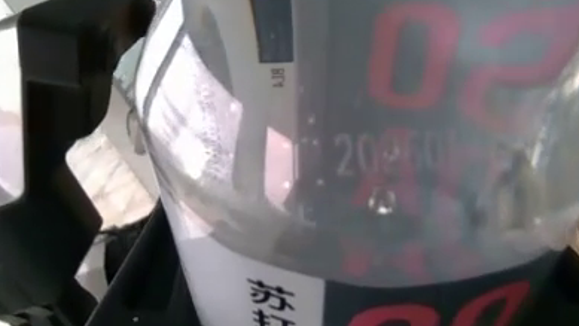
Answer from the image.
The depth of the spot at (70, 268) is 26.9cm.
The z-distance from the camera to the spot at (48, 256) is 26.0cm.
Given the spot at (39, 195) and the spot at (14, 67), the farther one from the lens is the spot at (39, 195).
